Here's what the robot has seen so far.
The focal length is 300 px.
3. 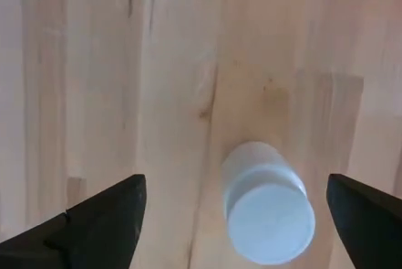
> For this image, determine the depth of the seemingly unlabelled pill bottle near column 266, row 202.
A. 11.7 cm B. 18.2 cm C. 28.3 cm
A. 11.7 cm
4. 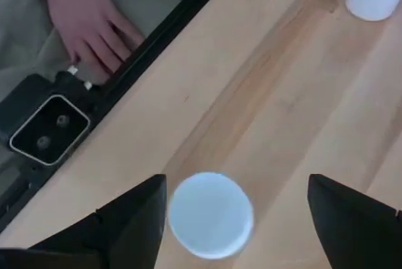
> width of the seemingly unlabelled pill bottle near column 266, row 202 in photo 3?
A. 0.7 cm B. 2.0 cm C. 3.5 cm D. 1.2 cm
C. 3.5 cm
